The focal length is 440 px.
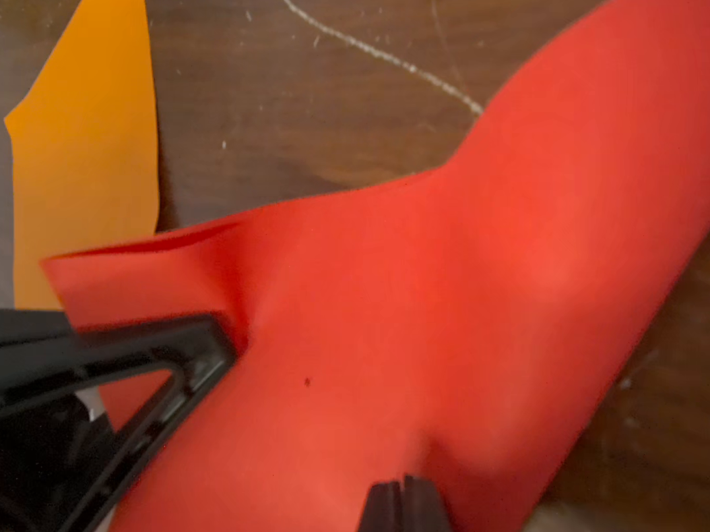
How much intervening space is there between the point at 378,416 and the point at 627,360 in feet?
0.181

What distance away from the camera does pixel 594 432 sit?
81 mm

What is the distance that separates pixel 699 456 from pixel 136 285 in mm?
121

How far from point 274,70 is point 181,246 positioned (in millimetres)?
70

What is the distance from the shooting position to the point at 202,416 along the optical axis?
0.132 metres

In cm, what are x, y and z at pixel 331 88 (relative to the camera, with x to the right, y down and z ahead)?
(-0.6, -5.0, 13.2)

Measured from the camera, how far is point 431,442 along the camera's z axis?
0.097 m

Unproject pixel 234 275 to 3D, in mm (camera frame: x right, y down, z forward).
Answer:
(-32, 2, 122)

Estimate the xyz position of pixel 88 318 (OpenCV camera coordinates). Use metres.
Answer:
(-0.065, 0.012, 0.114)

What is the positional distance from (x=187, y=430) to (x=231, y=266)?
0.049 m

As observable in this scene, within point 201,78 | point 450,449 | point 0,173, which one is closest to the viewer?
point 450,449

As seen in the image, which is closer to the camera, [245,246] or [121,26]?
[245,246]

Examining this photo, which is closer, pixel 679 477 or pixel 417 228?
pixel 679 477

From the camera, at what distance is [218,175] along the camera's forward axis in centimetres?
16.7

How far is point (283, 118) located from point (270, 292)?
56 millimetres

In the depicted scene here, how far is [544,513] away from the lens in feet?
0.279

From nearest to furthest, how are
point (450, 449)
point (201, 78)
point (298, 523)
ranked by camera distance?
point (450, 449), point (298, 523), point (201, 78)

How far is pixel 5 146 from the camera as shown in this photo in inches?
14.19

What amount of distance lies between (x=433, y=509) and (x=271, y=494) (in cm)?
5.8

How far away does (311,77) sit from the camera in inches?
5.43

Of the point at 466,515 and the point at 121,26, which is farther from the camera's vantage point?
the point at 121,26

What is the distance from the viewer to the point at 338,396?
114mm

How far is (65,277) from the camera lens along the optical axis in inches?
4.26
